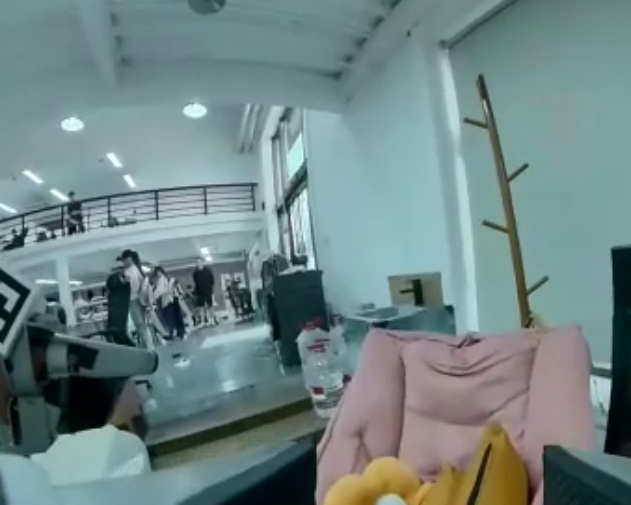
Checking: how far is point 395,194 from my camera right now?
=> 1.95 metres
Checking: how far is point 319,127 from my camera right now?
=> 3.24 metres
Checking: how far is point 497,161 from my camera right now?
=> 0.79 metres
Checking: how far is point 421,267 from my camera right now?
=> 1.71 metres
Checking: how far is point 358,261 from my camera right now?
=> 2.57 metres
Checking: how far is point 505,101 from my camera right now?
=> 1.22 metres
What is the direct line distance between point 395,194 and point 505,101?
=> 0.93 metres
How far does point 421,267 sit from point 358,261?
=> 0.91 metres
